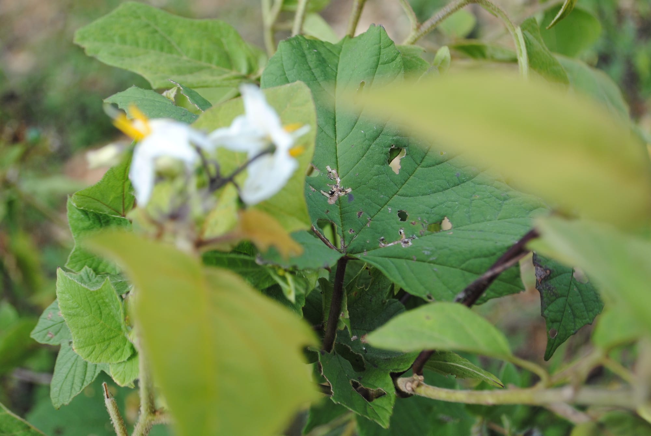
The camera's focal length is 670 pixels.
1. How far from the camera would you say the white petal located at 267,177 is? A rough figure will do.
I'd say 15cm.
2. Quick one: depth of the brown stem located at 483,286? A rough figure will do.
Roughly 18cm from the viewpoint.
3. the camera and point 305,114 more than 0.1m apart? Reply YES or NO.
YES.
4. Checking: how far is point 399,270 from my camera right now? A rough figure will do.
That's 20cm.
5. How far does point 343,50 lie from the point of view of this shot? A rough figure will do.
24cm, roughly.
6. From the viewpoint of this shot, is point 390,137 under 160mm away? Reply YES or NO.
NO.
